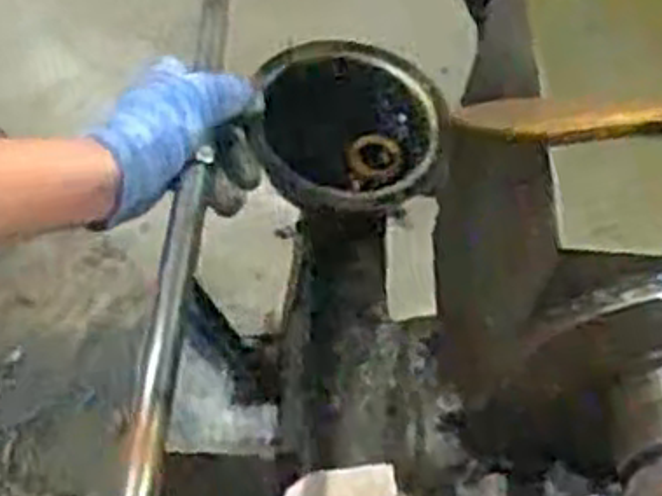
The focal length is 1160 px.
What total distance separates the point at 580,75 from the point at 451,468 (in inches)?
7.49

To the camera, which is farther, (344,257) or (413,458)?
(344,257)

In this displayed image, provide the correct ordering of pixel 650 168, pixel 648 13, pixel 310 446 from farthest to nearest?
pixel 310 446 > pixel 648 13 > pixel 650 168

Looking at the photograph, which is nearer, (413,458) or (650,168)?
(650,168)

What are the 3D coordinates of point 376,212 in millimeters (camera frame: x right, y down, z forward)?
(28, -23, 743)

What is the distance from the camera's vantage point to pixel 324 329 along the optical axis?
0.758 m

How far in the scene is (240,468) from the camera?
73.5 cm

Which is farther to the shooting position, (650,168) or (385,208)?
(385,208)

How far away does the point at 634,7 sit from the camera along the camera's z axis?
1.714 ft

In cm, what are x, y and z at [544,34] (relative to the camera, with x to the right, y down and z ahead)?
(9.6, -9.7, 53.1)

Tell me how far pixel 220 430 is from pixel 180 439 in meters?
0.026

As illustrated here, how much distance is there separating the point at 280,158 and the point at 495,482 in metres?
0.292

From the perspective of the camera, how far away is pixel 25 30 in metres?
0.721

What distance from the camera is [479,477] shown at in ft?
1.802

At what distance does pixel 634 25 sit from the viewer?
526 millimetres

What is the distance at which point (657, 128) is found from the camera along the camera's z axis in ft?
1.445

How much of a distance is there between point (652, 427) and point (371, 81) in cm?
38.0

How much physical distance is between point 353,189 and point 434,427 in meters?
0.232

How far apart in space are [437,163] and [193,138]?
18.6 centimetres

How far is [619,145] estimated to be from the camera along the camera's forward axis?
1.444ft

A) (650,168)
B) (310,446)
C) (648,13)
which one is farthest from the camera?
(310,446)

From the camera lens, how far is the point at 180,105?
22.75 inches

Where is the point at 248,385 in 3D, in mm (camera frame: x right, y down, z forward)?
(-54, 88, 758)
